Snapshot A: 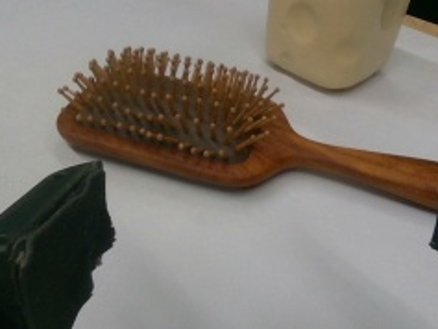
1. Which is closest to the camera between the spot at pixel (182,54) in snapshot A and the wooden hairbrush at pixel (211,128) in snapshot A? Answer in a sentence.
Weighing the spot at pixel (182,54) in snapshot A against the wooden hairbrush at pixel (211,128) in snapshot A for camera distance, the nearer is the wooden hairbrush at pixel (211,128) in snapshot A.
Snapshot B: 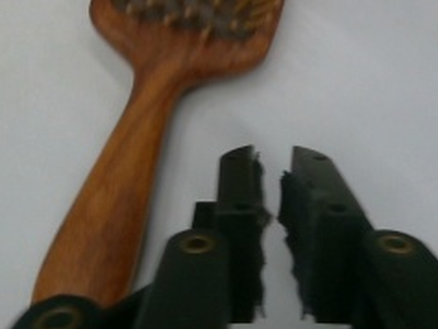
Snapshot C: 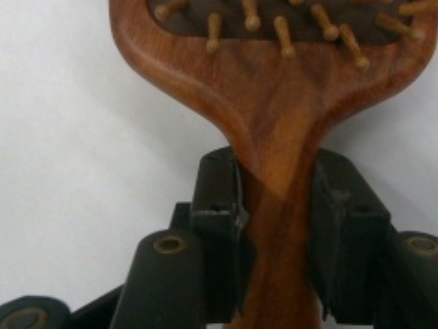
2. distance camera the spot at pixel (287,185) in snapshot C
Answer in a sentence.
Looking through the camera, the spot at pixel (287,185) in snapshot C is about 8.2 centimetres away.
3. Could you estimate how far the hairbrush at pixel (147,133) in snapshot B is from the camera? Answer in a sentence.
The camera is separated from the hairbrush at pixel (147,133) in snapshot B by 15.7 centimetres.
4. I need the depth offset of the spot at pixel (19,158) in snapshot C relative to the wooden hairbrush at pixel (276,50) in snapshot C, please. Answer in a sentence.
With the wooden hairbrush at pixel (276,50) in snapshot C set to zero depth, the spot at pixel (19,158) in snapshot C sits at 4.4 centimetres.
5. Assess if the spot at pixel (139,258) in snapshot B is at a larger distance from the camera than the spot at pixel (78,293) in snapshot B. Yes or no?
Yes.
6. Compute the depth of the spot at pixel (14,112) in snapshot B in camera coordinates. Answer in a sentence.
The camera is separated from the spot at pixel (14,112) in snapshot B by 17.4 centimetres.
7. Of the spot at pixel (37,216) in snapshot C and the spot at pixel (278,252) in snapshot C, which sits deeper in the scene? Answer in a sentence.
Ranking the spot at pixel (37,216) in snapshot C and the spot at pixel (278,252) in snapshot C by depth, the farther comes out as the spot at pixel (37,216) in snapshot C.
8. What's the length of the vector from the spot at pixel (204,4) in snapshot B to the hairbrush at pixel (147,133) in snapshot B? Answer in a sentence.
The spot at pixel (204,4) in snapshot B and the hairbrush at pixel (147,133) in snapshot B are 6.3 centimetres apart.
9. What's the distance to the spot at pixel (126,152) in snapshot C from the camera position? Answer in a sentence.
The distance between the lens and the spot at pixel (126,152) in snapshot C is 12.5 centimetres.
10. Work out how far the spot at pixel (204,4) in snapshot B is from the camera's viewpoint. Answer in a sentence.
Relative to the camera, the spot at pixel (204,4) in snapshot B sits at a depth of 17.2 centimetres.
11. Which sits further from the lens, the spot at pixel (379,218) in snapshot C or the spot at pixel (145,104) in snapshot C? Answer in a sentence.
Ranking the spot at pixel (145,104) in snapshot C and the spot at pixel (379,218) in snapshot C by depth, the farther comes out as the spot at pixel (145,104) in snapshot C.
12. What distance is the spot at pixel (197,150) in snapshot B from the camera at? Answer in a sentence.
The spot at pixel (197,150) in snapshot B appears at a camera distance of 17.4 centimetres.
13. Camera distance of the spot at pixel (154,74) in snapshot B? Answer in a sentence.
From the lens, the spot at pixel (154,74) in snapshot B is about 16.8 centimetres away.
